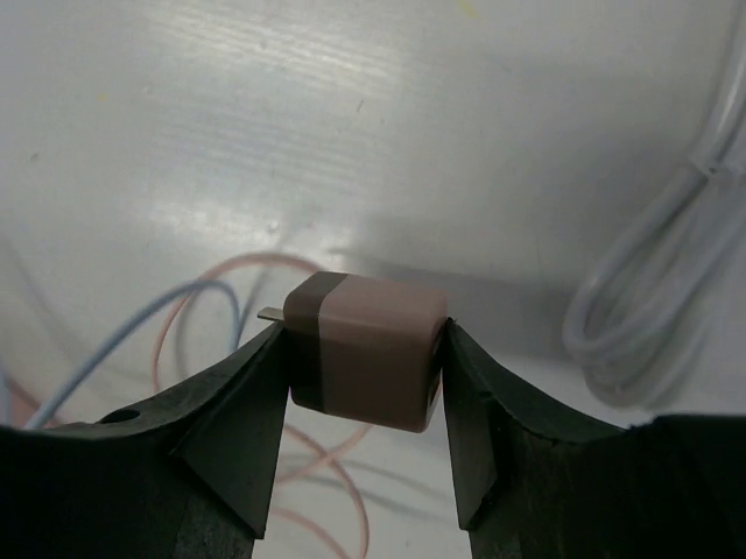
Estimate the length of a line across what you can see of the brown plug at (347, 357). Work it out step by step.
True size ~ 4.3 cm
Edges: (337, 415), (363, 277)
Size in pixels = sqrt((363 - 337)**2 + (415 - 277)**2) = 140 px
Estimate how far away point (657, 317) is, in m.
0.14
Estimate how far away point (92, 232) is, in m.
0.20
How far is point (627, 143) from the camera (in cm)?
15.3
